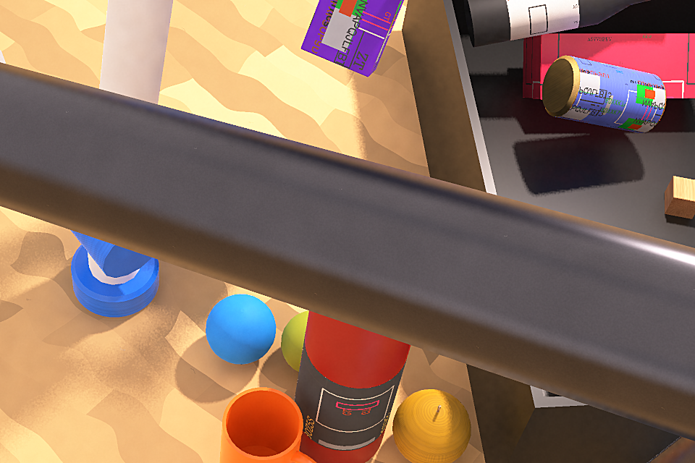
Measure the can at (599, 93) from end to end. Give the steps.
Actual span ~ 13.4 cm
Opposite edges: (543, 82), (665, 106)
Span in the image = sqrt((665 - 543)**2 + (106 - 82)**2) = 124 px
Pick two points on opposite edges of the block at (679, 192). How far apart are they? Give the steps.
Actual span ~ 4.3 cm
Opposite edges: (679, 177), (679, 216)
Span in the image = 216 - 177 = 39 px
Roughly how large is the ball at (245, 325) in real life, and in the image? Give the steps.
Actual span ~ 6.5 cm
Opposite edges: (209, 344), (271, 313)
Span in the image = sqrt((271 - 209)**2 + (344 - 313)**2) = 69 px
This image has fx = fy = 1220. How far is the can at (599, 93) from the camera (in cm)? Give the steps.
Depth = focal length * actual span / span in the image = 1220 * 13.4 / 124 = 131.8 cm
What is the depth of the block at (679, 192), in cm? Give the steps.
Depth = focal length * actual span / span in the image = 1220 * 4.3 / 39 = 134.5 cm
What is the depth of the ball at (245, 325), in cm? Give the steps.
Depth = focal length * actual span / span in the image = 1220 * 6.5 / 69 = 114.9 cm
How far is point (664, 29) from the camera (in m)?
1.509
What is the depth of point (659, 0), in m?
1.466
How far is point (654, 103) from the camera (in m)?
1.311
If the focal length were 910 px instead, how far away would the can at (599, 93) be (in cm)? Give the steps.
Depth = focal length * actual span / span in the image = 910 * 13.4 / 124 = 98.3 cm
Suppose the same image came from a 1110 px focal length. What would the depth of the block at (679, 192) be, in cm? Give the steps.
Depth = focal length * actual span / span in the image = 1110 * 4.3 / 39 = 122.4 cm
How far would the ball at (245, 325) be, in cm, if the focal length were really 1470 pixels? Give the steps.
Depth = focal length * actual span / span in the image = 1470 * 6.5 / 69 = 138.5 cm
